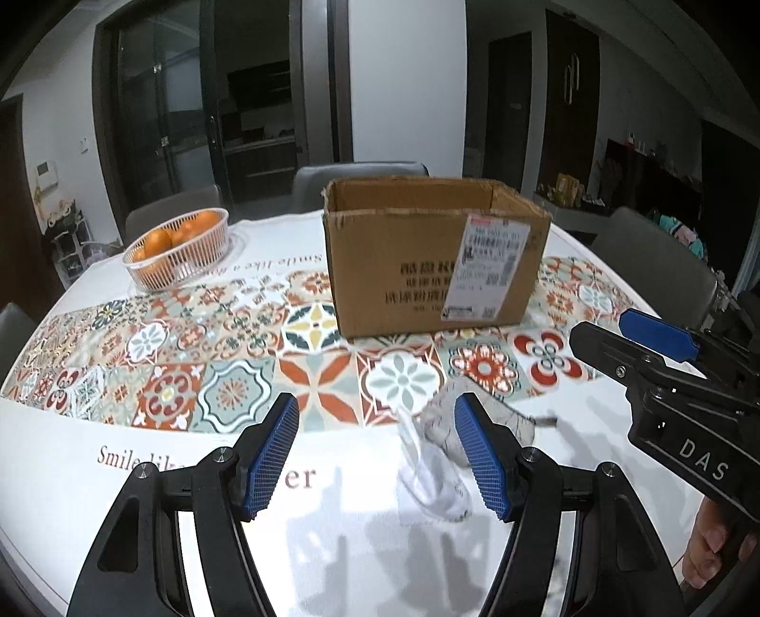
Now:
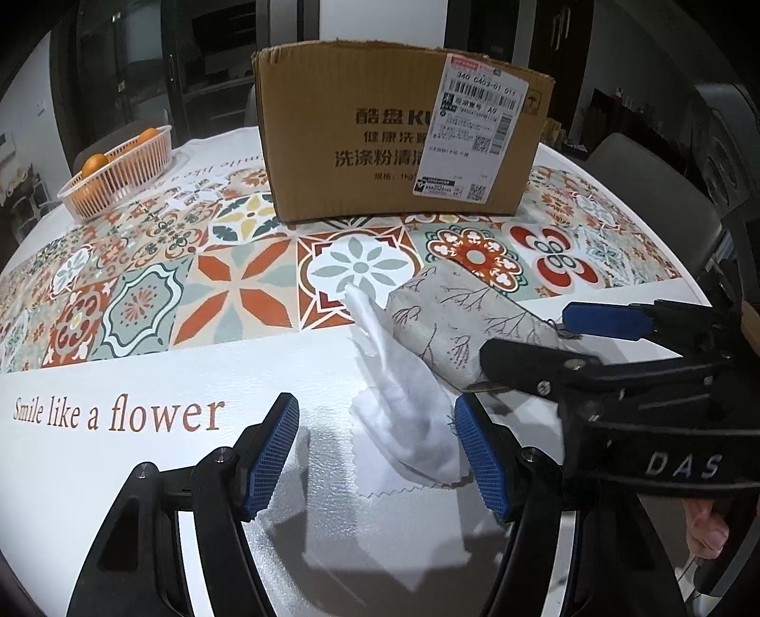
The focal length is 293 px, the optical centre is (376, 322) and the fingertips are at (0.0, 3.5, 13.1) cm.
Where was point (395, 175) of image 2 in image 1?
[428, 308]
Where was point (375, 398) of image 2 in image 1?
[412, 470]
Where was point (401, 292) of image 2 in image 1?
[429, 407]
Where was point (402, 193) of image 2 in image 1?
[432, 319]
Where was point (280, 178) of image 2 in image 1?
[344, 310]
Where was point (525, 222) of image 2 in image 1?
[527, 329]
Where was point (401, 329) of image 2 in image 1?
[429, 431]
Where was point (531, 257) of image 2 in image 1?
[527, 363]
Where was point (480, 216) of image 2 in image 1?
[492, 328]
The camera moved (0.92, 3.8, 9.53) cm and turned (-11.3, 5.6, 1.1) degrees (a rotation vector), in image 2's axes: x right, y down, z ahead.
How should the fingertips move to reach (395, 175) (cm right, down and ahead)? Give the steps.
Same point in image 1: (428, 308)
Lens distortion: too large to triangulate
Depth by eye ≈ 20.8 cm
Right of the camera ≈ 1.5 cm
Down from the camera ≈ -11.5 cm
From the fingertips = (right, down, depth) - fingertips = (1.5, -11.5, 20.8) - (0.0, 3.5, 13.1) = (1.5, -15.0, 7.7) cm
Would the fingertips close on that exact spot? no
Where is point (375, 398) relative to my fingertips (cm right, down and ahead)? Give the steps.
Same point in image 1: (412, 470)
Lens distortion: too large to triangulate
Depth by eye ≈ 13.1 cm
Right of the camera = (x - centre x) * depth / focal length = (375 - 376) * 13.1 / 293 = 0.0 cm
Down from the camera = (y - centre y) * depth / focal length = (398 - 322) * 13.1 / 293 = 3.4 cm
From the fingertips = (right, down, depth) - fingertips = (0.0, 3.4, 13.1) - (0.0, 3.5, 13.1) = (0.0, -0.1, 0.0) cm
Would the fingertips close on that exact spot? yes
